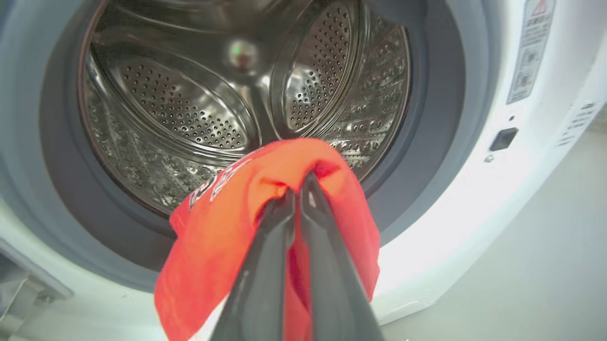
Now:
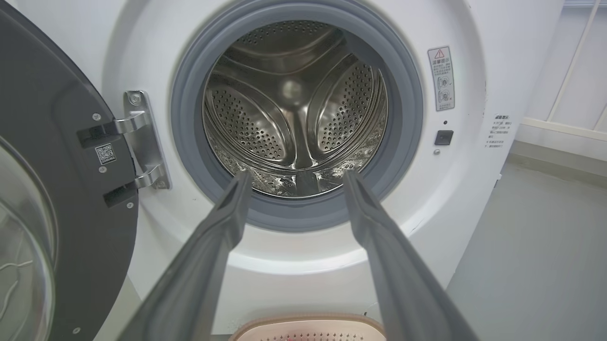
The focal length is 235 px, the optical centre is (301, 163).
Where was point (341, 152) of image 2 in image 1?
[315, 128]
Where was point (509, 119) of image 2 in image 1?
[593, 107]
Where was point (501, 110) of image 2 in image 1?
[591, 97]
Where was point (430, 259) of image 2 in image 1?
[452, 267]
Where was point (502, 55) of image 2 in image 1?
out of view
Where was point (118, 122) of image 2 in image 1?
out of view
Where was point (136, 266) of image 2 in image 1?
out of view
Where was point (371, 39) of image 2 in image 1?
out of view
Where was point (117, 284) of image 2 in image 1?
out of view
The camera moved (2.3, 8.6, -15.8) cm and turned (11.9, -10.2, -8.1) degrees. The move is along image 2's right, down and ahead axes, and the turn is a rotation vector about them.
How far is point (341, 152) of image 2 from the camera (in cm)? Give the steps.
Match in image 1: (315, 128)
Lens distortion: small
With the camera's turn undone = (315, 128) rotated by (-11.9, 10.2, 8.1) degrees = (359, 182)
Disparity in y = 182 - 152 = 30 px
Pixels from centre = 182 - 163 = 19 px
Depth = (focal length · move down - pixels from centre · move ahead) / disparity = (235 · 8.6 - 19 · (-15.8)) / 30 = (2021 - (-300.2)) / 30 = 2321.2 / 30 = 77.4 cm
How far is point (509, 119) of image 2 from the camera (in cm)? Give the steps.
Match in image 1: (593, 107)
Lens distortion: too large to triangulate
Depth ≈ 30.9 cm
